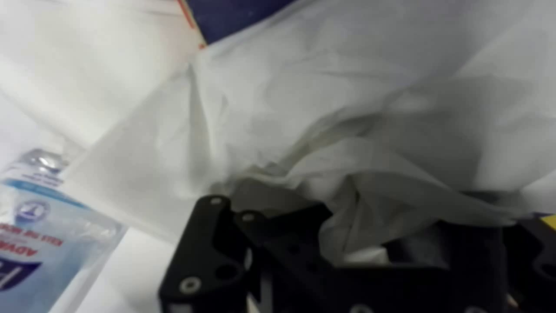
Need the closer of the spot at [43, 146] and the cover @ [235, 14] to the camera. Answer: The cover @ [235, 14]
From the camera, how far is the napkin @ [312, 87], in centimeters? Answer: 13.2 centimeters
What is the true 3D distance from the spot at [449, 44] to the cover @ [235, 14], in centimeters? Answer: 8.4 centimeters
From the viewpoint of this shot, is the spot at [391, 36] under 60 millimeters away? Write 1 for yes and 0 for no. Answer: 0
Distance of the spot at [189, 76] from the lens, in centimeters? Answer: 13.8 centimeters
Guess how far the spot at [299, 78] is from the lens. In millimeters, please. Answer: 132 millimeters
